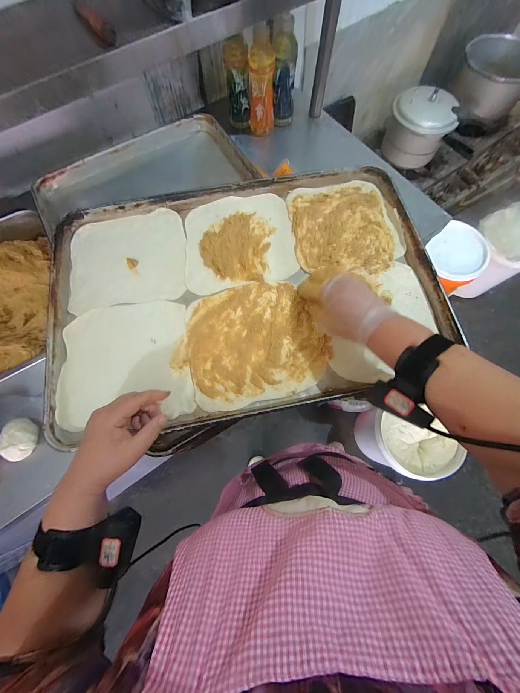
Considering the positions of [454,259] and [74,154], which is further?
[454,259]

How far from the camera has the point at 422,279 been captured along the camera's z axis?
44.0 centimetres

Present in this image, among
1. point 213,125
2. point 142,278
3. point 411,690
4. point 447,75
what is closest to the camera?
point 411,690

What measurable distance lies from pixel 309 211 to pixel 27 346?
1.825 ft

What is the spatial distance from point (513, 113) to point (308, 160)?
1383mm

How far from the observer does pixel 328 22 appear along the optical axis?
25.72 inches

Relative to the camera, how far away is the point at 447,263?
1.206 meters

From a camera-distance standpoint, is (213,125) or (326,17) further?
(326,17)

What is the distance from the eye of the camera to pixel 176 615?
19.6 cm

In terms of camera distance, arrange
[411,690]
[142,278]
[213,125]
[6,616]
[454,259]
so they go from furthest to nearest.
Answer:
[454,259], [213,125], [142,278], [6,616], [411,690]

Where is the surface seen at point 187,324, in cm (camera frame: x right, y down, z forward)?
(-11.4, -3.5, 42.2)

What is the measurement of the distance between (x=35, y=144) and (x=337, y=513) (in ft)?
3.704

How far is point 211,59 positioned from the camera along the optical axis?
814mm

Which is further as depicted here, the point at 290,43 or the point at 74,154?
the point at 74,154

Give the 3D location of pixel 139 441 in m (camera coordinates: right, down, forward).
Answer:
(-0.137, 0.108, 0.304)

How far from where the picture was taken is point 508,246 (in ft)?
3.635

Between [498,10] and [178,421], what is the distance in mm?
2459

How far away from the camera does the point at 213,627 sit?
185 mm

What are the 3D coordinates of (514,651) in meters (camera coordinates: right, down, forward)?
(0.140, 0.168, 0.147)

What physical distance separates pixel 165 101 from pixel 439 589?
121.9 centimetres

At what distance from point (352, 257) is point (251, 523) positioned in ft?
1.356

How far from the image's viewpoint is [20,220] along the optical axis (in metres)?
0.565

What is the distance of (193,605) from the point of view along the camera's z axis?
20.0 centimetres
